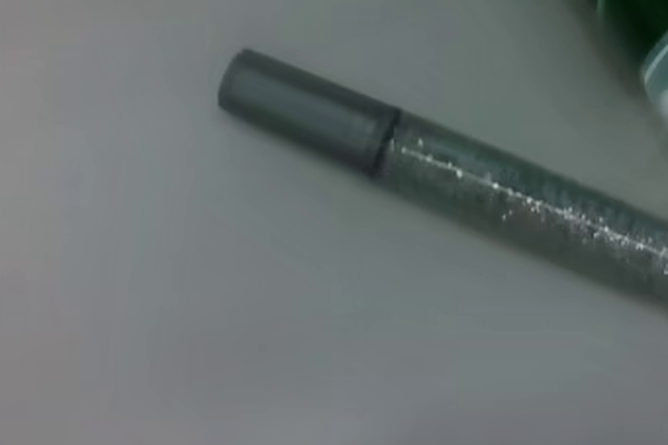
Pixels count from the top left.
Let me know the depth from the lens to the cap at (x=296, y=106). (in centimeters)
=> Roughly 21.5 cm from the viewpoint.
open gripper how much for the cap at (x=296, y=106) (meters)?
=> Just about 0.012 m.
